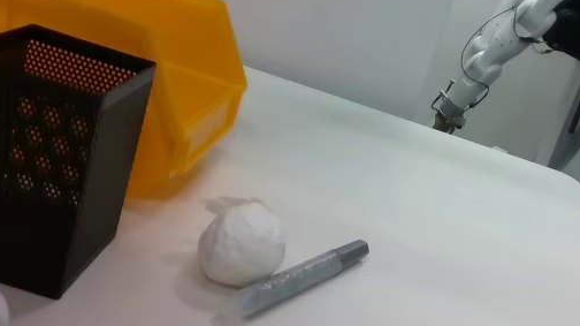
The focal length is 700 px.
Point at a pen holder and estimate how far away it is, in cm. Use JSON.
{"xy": [62, 153], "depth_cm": 32.7}
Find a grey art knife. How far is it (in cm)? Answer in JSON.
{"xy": [296, 279], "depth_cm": 40.7}
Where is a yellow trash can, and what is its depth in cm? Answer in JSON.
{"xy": [145, 27], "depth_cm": 41.1}
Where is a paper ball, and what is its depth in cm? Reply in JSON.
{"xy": [242, 242], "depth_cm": 38.4}
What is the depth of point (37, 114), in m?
0.323
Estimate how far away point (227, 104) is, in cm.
52.8
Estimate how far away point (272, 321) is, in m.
0.381
